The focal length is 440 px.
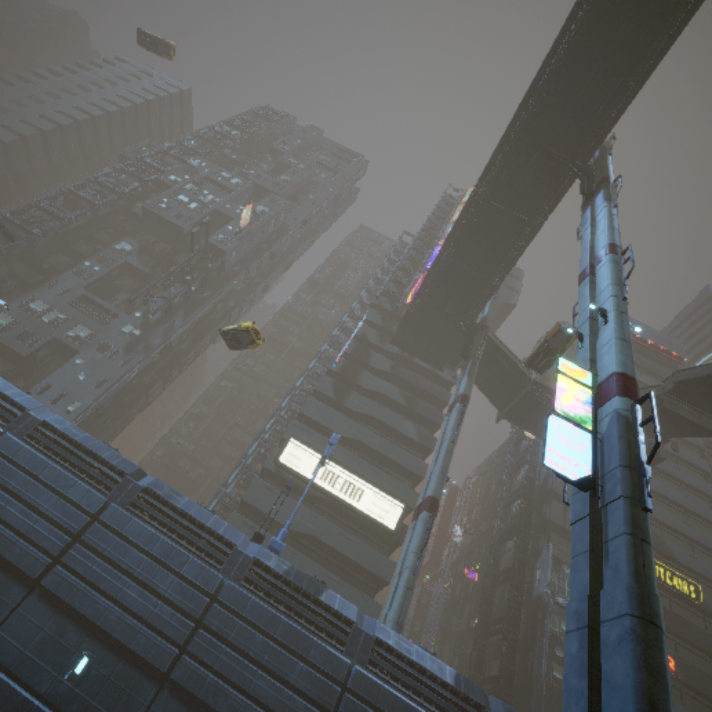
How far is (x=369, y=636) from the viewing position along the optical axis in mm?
19580

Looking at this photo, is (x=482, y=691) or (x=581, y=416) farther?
(x=482, y=691)

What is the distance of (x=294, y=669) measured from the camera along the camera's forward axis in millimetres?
17633

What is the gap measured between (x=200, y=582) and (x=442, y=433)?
19.3m

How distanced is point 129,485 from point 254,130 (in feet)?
219

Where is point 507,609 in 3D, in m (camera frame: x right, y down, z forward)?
(11.05, 18.65, 35.41)

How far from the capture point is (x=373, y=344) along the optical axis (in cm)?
4701

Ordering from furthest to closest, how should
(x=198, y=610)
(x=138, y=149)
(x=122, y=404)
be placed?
(x=138, y=149), (x=122, y=404), (x=198, y=610)

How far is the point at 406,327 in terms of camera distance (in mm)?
44612

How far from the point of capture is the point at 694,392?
31.0 m

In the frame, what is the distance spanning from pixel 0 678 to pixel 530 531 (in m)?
36.7

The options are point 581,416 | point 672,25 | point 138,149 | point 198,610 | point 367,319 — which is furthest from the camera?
point 138,149

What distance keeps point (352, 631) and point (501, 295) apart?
186 feet

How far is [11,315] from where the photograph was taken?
38.3 meters

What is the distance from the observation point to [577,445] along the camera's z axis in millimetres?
12640

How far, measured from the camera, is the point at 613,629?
31.0 ft

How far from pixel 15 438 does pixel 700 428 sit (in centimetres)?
4221

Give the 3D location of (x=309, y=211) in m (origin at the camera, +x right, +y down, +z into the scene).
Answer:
(-7.07, -21.75, 64.20)

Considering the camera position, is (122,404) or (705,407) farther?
(122,404)

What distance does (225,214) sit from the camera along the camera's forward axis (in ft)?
173

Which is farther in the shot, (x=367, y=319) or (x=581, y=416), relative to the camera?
(x=367, y=319)

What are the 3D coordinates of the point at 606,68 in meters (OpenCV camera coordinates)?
(14.91, -17.32, 26.35)

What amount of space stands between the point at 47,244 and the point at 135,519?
38200mm
